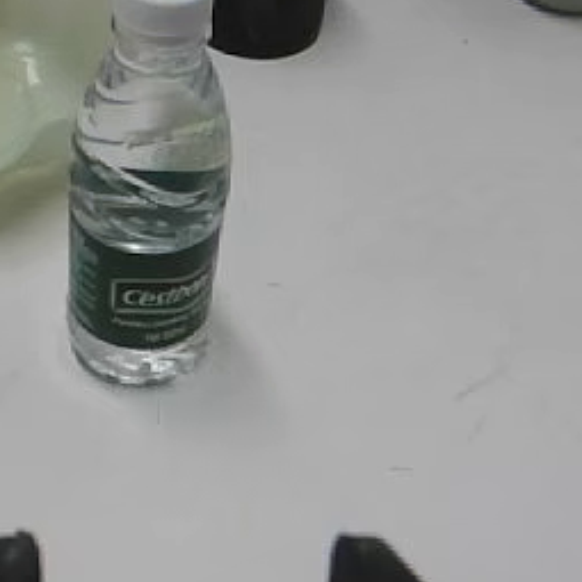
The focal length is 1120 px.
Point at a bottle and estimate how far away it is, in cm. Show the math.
Position in the image: (151, 176)
Edges: (72, 165), (230, 174)
Apparent size = √((230 - 72)² + (174 - 165)²) = 158 px
True size ≈ 5.5 cm
Depth = focal length · true size / apparent size = 1120 · 5.5 / 158 = 39.0 cm
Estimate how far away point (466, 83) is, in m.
0.623
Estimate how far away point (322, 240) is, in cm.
52.7
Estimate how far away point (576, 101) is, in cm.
61.7
